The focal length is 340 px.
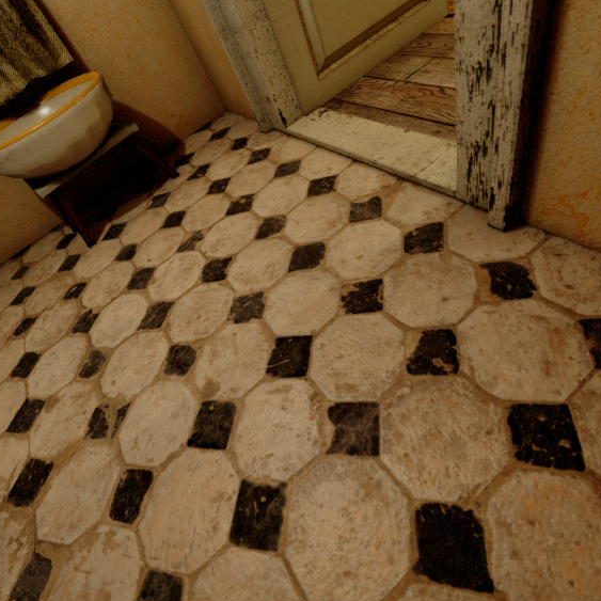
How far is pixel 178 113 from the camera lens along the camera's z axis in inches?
89.3

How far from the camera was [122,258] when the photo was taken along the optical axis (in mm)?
1695

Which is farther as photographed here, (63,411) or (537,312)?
(63,411)

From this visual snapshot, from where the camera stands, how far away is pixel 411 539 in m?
0.65

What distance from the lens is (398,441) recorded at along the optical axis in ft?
2.50

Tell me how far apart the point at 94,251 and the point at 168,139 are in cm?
96

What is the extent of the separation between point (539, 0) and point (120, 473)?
1432 millimetres

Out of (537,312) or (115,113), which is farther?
(115,113)

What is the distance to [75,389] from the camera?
49.7 inches

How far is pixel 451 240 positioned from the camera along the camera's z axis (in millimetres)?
1034

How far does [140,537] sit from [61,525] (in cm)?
27

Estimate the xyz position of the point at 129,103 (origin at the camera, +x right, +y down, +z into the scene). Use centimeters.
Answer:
(-103, -119, 210)

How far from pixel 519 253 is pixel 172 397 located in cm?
110

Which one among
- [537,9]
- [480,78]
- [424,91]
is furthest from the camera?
[424,91]

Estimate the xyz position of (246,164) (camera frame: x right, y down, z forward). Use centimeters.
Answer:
(-28, -72, 182)

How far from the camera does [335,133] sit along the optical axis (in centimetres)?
161

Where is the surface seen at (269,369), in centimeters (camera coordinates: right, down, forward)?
(-9, 20, 100)

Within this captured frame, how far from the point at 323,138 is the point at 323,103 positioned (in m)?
0.36

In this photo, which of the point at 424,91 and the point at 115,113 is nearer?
the point at 424,91

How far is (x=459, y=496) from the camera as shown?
663 millimetres

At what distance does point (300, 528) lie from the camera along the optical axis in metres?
0.74

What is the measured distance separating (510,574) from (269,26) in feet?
6.66

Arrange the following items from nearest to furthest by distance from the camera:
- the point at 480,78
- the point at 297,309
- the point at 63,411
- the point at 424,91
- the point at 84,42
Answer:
1. the point at 480,78
2. the point at 297,309
3. the point at 63,411
4. the point at 424,91
5. the point at 84,42
